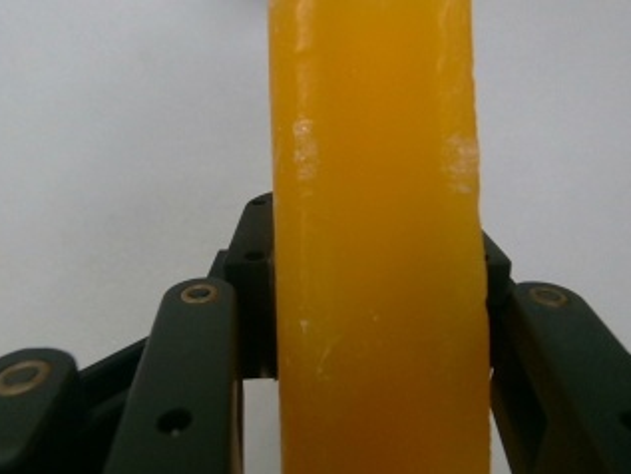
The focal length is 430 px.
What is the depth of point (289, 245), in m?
0.075
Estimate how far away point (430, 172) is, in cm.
7.3
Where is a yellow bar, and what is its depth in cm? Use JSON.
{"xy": [383, 319], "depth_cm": 7.2}
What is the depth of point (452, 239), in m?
0.074
